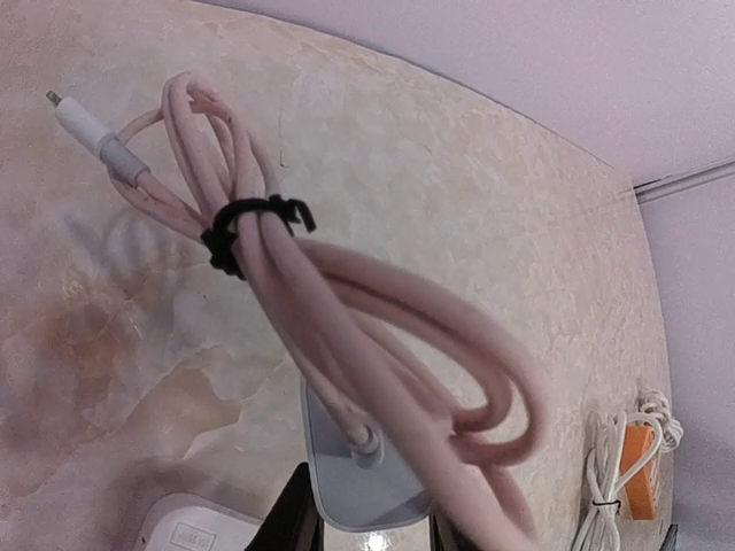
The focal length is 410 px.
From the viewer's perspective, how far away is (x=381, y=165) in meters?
0.22

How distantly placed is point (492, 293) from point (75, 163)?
0.784 feet

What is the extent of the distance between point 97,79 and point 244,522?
0.18m

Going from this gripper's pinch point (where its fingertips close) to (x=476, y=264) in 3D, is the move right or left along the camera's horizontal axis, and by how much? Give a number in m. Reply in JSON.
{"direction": "right", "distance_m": 0.067}

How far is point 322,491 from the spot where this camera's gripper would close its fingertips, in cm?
2.0

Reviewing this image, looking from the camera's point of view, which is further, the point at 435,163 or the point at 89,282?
the point at 435,163

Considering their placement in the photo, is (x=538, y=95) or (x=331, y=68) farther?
(x=538, y=95)

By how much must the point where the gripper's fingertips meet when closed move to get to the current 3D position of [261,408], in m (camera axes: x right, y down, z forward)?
(-0.043, 0.000, 0.053)

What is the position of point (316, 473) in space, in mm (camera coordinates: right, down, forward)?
(-11, 43, 81)

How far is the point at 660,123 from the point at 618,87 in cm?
15.2

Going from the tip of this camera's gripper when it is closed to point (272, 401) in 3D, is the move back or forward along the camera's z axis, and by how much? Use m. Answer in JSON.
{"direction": "forward", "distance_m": 0.057}

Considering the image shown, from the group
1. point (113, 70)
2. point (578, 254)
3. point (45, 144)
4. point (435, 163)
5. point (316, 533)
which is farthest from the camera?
point (578, 254)

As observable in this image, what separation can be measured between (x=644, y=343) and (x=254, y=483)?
569mm

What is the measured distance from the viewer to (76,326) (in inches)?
4.38

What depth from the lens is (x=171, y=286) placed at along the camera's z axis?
136mm

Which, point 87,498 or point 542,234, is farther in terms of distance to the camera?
point 542,234

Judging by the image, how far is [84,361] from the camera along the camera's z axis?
0.363 feet

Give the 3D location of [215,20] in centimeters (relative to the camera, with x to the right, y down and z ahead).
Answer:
(-7.8, -13.0, 16.7)

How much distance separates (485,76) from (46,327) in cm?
32.9

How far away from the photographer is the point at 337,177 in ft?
0.64

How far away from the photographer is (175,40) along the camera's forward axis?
15.2 centimetres

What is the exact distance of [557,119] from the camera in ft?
1.24

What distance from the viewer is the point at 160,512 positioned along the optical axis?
10.2 centimetres

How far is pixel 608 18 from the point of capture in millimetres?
219

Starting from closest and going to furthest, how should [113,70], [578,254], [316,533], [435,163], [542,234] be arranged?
[316,533] < [113,70] < [435,163] < [542,234] < [578,254]

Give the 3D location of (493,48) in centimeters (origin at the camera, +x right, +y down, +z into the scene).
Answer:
(9.2, -16.8, 25.8)

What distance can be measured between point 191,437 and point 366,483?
0.259ft
